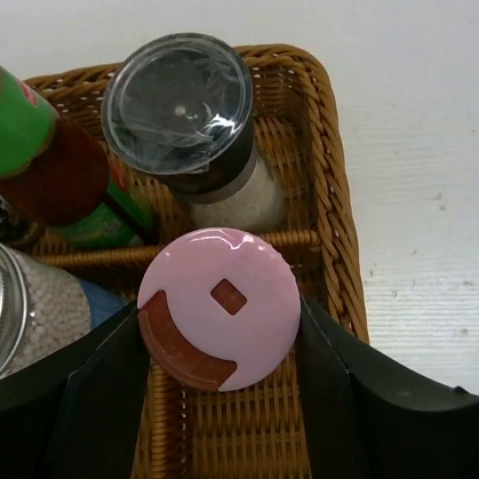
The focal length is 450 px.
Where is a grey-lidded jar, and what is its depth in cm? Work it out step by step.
Pixel: (178, 100)
Endpoints: (123, 160), (253, 123)
Size in the image = √((253 - 123)² + (160 - 123)²) = 135 px
Physical size ≈ 5.3 cm
Distance from the camera = focal length × physical size / size in the image = 450 × 5.3 / 135 = 17.7 cm
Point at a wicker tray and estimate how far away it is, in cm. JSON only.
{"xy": [218, 456], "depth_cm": 25.9}
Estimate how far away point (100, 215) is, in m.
0.233
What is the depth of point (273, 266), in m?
0.126
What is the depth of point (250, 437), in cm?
25.9
